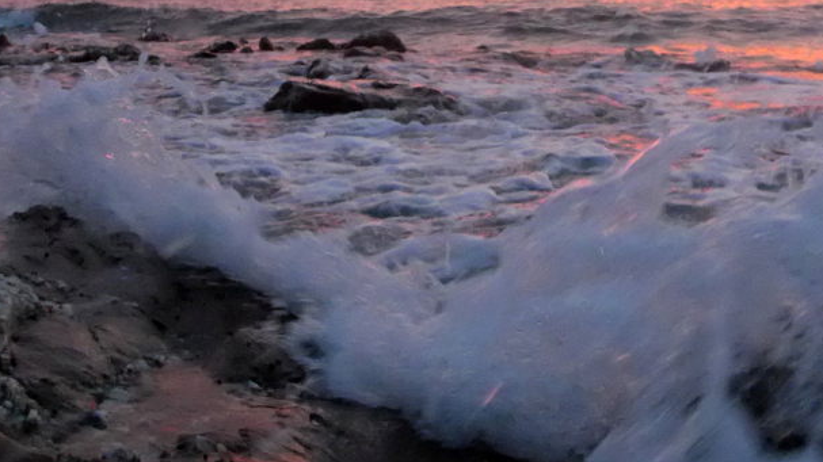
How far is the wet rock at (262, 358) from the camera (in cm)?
267.6
